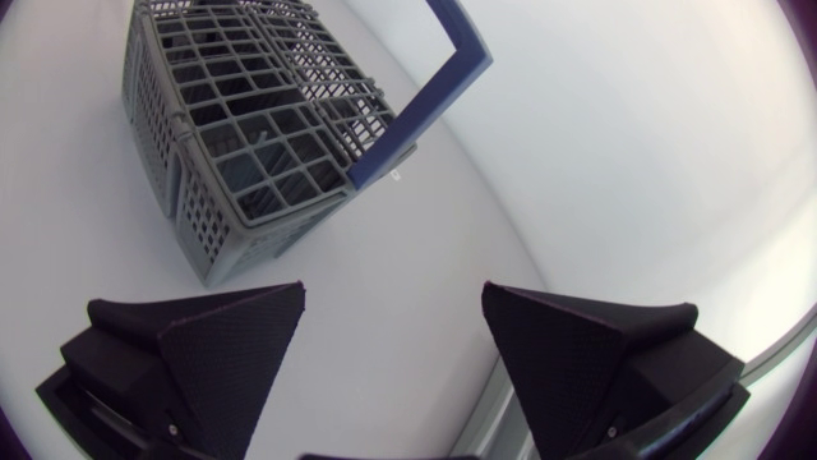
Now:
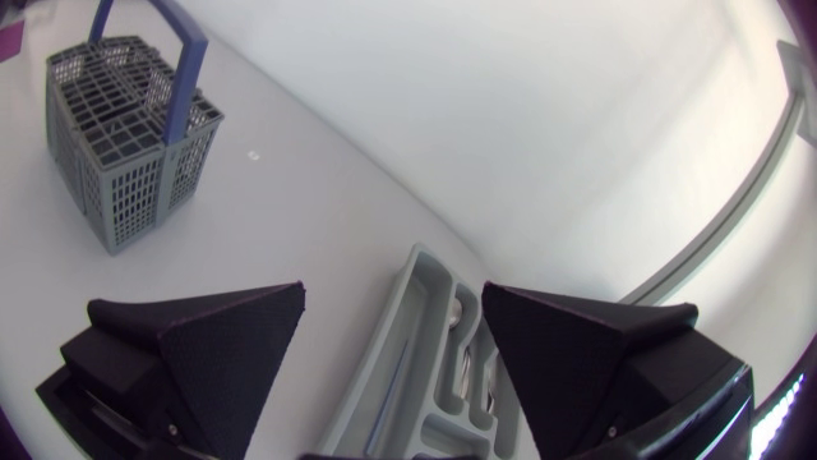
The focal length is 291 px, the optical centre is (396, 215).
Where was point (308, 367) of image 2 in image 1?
[417, 438]
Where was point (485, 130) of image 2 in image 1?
[613, 205]
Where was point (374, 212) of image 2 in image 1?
[495, 264]
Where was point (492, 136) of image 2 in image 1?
[617, 212]
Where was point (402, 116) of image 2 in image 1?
[541, 165]
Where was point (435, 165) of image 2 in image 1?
[556, 224]
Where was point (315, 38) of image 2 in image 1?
hidden
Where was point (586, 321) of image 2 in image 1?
on the gripper
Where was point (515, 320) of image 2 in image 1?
on the gripper
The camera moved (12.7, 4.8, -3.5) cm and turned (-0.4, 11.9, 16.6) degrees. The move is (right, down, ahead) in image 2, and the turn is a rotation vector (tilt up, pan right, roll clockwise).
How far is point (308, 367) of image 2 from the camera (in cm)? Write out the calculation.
Match in image 1: (417, 438)
Lens distortion: too large to triangulate
Depth by eye: about 26.2 cm
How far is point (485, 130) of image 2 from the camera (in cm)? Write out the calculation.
Match in image 1: (613, 205)
Lens distortion: too large to triangulate
Depth by eye: about 60.6 cm
